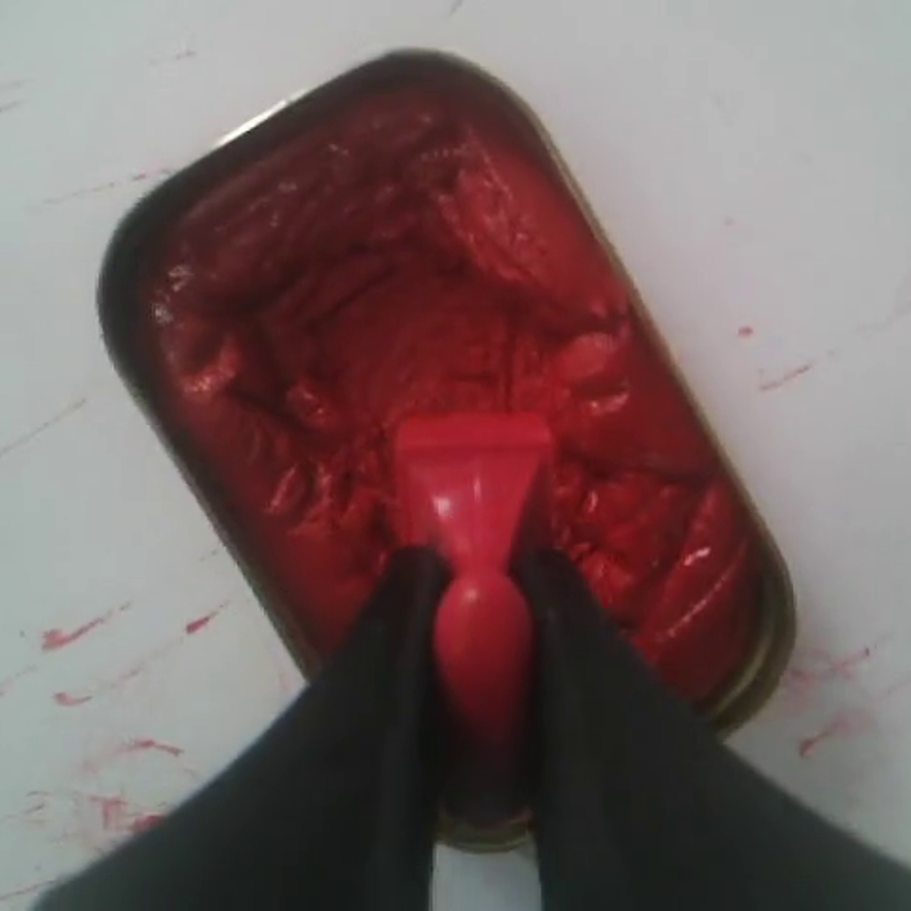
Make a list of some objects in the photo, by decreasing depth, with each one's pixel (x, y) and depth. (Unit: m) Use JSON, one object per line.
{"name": "red paste", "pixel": [407, 251], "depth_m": 0.169}
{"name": "metal tin", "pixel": [135, 238], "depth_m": 0.159}

